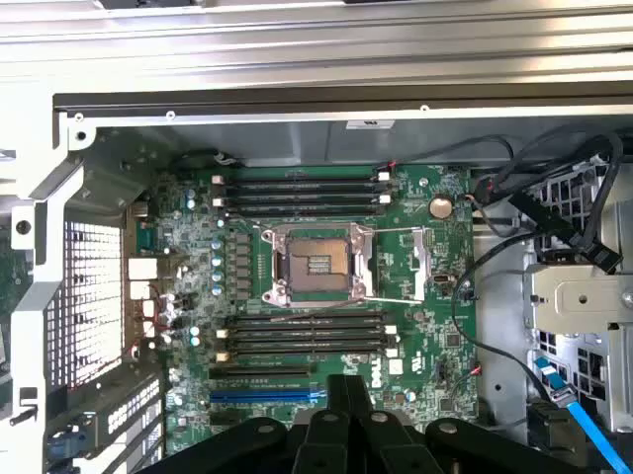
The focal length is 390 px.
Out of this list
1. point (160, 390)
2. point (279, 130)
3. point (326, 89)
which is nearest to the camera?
point (326, 89)

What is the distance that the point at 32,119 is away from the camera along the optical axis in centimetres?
20.9

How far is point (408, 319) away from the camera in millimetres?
357

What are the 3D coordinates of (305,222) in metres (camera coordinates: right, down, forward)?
(-0.010, -0.017, 0.360)

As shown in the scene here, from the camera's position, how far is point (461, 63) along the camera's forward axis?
375 millimetres

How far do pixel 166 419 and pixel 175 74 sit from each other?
1.079ft

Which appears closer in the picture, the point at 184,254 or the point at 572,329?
the point at 572,329

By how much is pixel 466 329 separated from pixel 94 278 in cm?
31.3

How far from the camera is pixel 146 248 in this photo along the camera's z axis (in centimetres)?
35.2

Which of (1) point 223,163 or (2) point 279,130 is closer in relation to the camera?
(2) point 279,130

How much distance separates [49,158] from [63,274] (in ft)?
0.216

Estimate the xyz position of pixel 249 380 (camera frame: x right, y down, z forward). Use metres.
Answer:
(-0.060, 0.127, 0.354)

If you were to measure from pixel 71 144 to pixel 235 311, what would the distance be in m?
0.197

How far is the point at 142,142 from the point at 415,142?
0.199 meters

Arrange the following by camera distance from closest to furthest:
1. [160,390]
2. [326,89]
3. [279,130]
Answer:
1. [326,89]
2. [279,130]
3. [160,390]

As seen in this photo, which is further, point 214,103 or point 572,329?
point 572,329

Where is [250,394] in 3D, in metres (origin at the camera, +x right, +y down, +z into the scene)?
(-0.058, 0.137, 0.348)

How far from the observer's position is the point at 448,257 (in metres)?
0.359

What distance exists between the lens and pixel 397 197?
0.361m

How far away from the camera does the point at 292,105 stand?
210 millimetres

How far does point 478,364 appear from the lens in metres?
0.340

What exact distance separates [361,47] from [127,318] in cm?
33.0

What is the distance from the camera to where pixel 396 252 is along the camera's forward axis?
0.359 meters
